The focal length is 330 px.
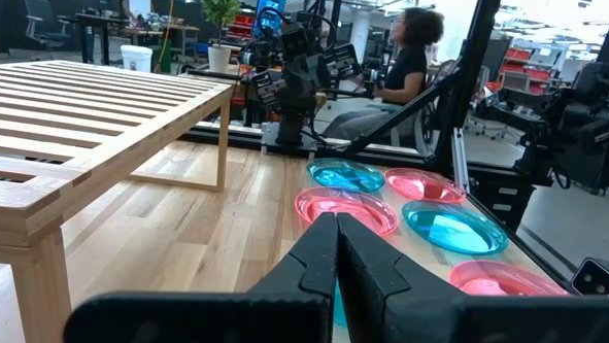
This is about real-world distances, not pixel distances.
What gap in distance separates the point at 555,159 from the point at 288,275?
96.1 centimetres

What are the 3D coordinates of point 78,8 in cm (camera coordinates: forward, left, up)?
(459.3, 313.1, 225.9)

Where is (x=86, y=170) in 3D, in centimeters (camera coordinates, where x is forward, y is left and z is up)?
(17.7, 11.6, 0.1)

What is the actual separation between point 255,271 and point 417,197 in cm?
37.2

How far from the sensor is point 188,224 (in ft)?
1.472

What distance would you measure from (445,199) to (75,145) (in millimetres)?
597

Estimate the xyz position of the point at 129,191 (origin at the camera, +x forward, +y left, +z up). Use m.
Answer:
(0.507, 0.266, -0.030)

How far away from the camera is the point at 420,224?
1.722ft

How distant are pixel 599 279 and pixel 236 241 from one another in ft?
1.445

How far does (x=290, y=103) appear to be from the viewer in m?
0.711

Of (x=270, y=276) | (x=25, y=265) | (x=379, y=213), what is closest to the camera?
(x=270, y=276)

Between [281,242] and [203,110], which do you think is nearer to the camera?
[203,110]

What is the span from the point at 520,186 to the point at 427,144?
0.249m

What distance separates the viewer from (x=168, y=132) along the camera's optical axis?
281 millimetres

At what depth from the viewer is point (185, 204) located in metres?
0.494

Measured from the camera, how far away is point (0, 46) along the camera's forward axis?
4.572 metres

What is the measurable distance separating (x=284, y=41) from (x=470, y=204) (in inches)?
17.97

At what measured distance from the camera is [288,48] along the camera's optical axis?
0.580 metres

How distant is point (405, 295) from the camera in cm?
5.7

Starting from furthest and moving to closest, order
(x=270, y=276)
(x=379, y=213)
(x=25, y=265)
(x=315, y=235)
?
(x=379, y=213)
(x=25, y=265)
(x=315, y=235)
(x=270, y=276)

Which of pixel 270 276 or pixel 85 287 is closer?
pixel 270 276

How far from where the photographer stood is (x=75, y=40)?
475.9 centimetres

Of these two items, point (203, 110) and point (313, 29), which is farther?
point (313, 29)
